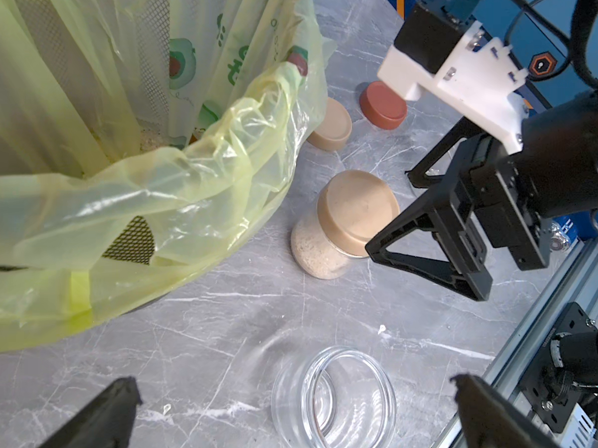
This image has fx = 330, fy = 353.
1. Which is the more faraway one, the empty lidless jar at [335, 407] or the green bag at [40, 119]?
The empty lidless jar
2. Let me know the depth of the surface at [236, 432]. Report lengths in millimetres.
322 mm
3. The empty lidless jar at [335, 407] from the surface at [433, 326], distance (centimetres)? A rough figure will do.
17 cm
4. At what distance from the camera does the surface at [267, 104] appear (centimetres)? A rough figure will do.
13 cm
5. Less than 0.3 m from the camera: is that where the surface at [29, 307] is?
Yes
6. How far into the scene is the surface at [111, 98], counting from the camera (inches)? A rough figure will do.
11 in
